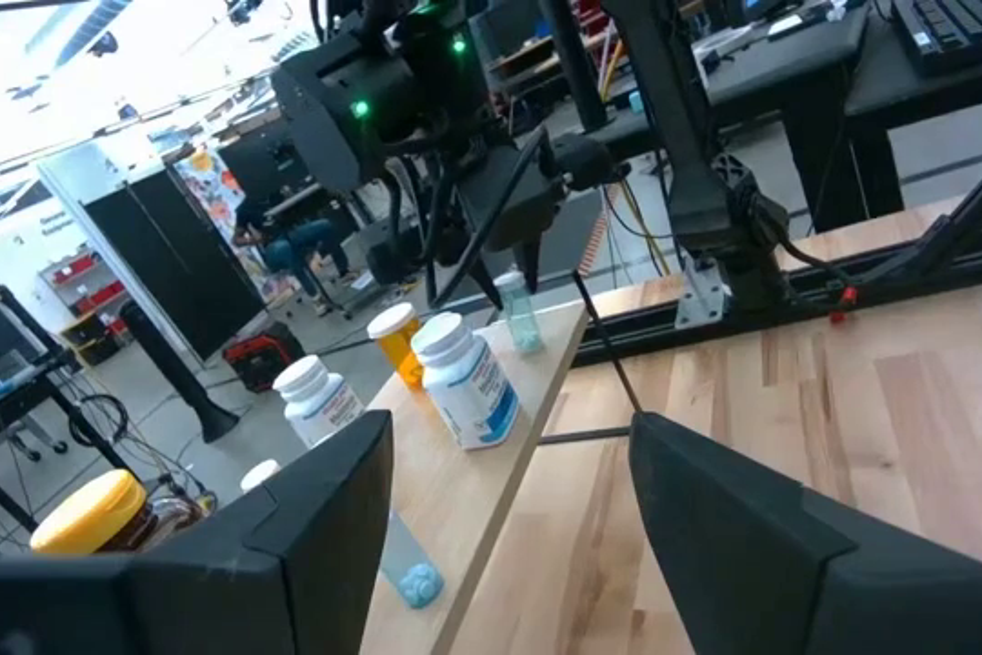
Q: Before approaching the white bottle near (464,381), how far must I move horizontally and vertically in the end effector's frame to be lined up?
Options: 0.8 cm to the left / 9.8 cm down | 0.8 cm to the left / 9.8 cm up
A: 0.8 cm to the left / 9.8 cm down
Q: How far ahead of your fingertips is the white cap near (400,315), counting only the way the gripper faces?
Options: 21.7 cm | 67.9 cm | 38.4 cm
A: 38.4 cm
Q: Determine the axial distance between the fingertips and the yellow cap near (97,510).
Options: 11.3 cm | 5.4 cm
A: 11.3 cm
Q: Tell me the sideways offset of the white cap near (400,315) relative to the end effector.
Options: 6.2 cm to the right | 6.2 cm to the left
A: 6.2 cm to the left
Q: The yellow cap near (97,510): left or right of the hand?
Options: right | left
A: left
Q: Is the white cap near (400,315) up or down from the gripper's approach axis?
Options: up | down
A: down
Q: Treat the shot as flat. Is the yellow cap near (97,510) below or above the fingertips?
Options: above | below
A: below
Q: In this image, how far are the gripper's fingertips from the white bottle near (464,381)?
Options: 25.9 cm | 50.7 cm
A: 25.9 cm
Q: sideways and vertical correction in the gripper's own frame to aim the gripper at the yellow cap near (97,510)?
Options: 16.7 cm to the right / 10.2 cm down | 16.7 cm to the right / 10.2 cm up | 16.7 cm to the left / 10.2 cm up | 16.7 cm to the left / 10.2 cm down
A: 16.7 cm to the left / 10.2 cm down
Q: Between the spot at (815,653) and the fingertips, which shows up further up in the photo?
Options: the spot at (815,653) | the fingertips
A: the fingertips
